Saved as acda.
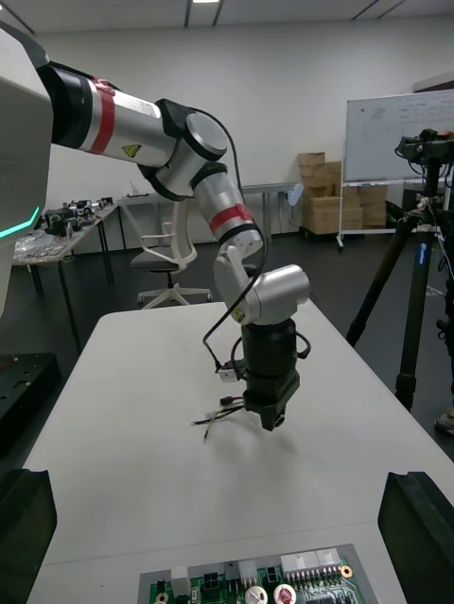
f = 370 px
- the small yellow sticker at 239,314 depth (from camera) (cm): 54.7
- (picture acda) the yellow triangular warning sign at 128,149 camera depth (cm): 51.4
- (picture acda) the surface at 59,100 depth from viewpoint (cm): 41.7
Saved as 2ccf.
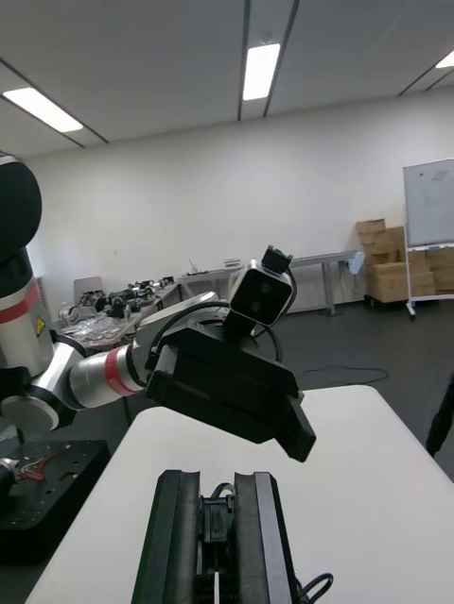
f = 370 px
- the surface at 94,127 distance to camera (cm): 434.9
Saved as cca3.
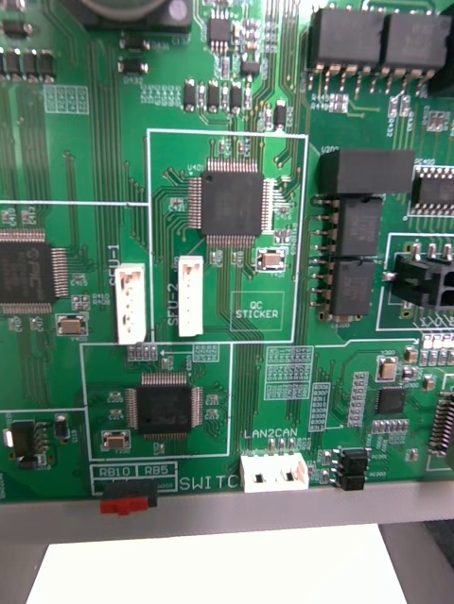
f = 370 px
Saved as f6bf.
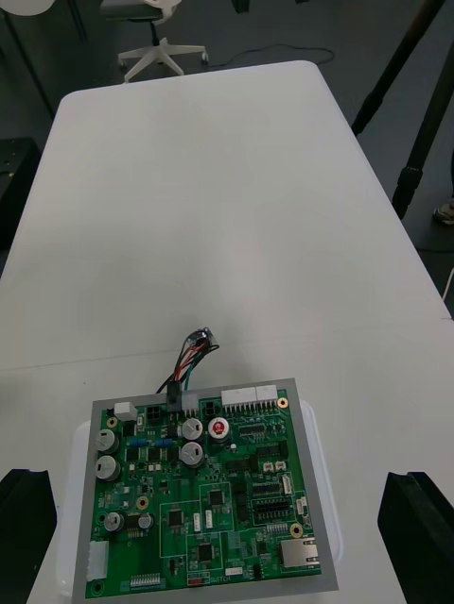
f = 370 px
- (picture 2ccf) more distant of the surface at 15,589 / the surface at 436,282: surface at 436,282
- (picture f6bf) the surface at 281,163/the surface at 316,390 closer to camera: surface at 316,390
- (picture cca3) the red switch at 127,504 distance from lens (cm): 6.6
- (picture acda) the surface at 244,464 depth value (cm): 63.6
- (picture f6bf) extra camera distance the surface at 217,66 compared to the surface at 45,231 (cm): 201.8
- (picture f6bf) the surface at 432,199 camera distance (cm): 185.3
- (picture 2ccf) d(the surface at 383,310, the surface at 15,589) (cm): 443.6
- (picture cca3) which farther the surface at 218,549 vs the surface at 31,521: surface at 218,549
